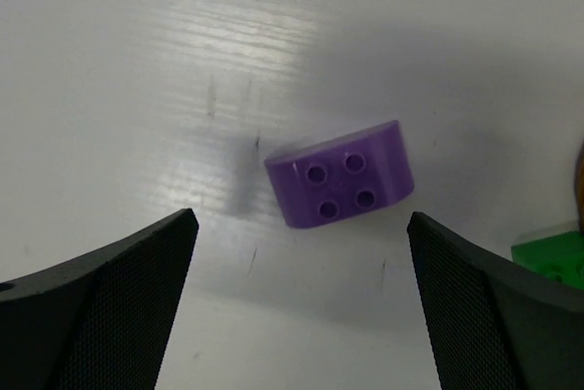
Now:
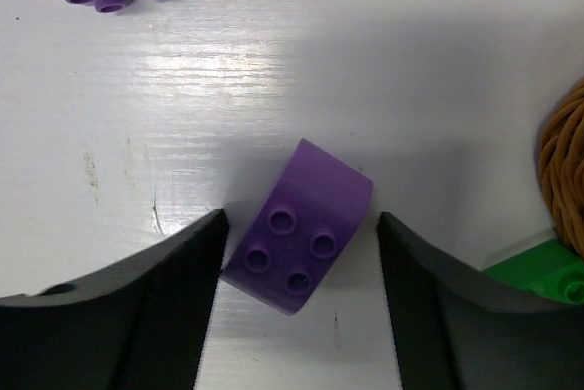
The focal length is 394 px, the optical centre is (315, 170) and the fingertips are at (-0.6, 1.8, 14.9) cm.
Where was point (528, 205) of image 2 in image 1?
[561, 197]
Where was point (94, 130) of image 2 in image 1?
[224, 67]
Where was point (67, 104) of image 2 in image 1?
[208, 42]
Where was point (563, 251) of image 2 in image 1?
out of view
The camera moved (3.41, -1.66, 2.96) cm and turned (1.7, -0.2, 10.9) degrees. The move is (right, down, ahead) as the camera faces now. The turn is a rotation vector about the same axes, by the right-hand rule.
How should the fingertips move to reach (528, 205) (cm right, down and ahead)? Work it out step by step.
In image 1: (561, 197)
Lens distortion: small
With the camera's turn undone = (561, 197) rotated by (-1.7, 0.2, -10.9) degrees = (565, 161)
Shift in y = 161 − 205 = -44 px
Pixels from centre = 161 − 170 = -9 px
Depth = (focal length × move down − pixels from centre × move ahead) ÷ shift = (394 × (-1.66) − (-9) × 2.96) ÷ (-44) = (-654.04 − (-26.64)) ÷ (-44) = -627.4 ÷ (-44) = 14.3 cm
Right of the camera = (x − centre x) × depth ÷ focal length = (528 − 315) × 14.3 ÷ 394 = 7.7 cm
Down from the camera = (y − centre y) × depth ÷ focal length = (205 − 170) × 14.3 ÷ 394 = 1.3 cm
From the fingertips = (right, down, depth) − fingertips = (7.7, 1.3, 14.3) − (-0.6, 1.8, 14.9) = (8.3, -0.5, -0.6) cm
Between the fingers? no
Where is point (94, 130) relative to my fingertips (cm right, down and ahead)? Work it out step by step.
In image 1: (224, 67)
Lens distortion: small
With the camera's turn undone = (224, 67) rotated by (-1.7, 0.2, -10.9) degrees = (209, 98)
Shift in x = 209 − 94 = 115 px
Pixels from centre = 209 − 315 = -106 px
Depth = (focal length × move right − pixels from centre × move ahead) ÷ shift = (394 × 3.41 − (-106) × 2.96) ÷ 115 = (1343.54 − (-313.76)) ÷ 115 = 1657.3 ÷ 115 = 14.4 cm
Right of the camera = (x − centre x) × depth ÷ focal length = (94 − 315) × 14.4 ÷ 394 = -8.1 cm
Down from the camera = (y − centre y) × depth ÷ focal length = (130 − 170) × 14.4 ÷ 394 = -1.5 cm
From the fingertips = (right, down, depth) − fingertips = (-8.1, -1.5, 14.4) − (-0.6, 1.8, 14.9) = (-7.5, -3.3, -0.5) cm
Between the fingers? no
